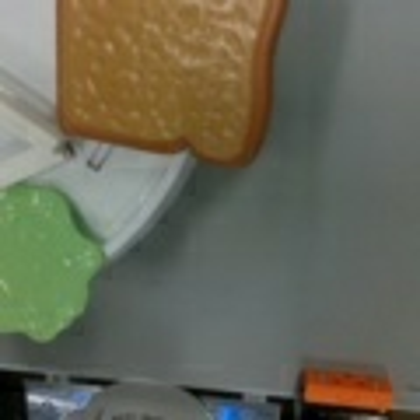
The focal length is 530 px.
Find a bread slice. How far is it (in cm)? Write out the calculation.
Location: (166, 75)
Edge pixels: (57, 84), (271, 84)
Apparent span = 271 - 57 = 214 px
True span ~ 8.3 cm
Depth = focal length * true span / apparent span = 530 * 8.3 / 214 = 20.6 cm
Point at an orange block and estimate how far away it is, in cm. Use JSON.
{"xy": [344, 390], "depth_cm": 35.2}
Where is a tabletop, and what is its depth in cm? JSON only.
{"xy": [306, 246], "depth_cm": 32.7}
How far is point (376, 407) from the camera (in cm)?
35.9
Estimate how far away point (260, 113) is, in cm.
18.9
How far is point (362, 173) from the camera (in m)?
0.31
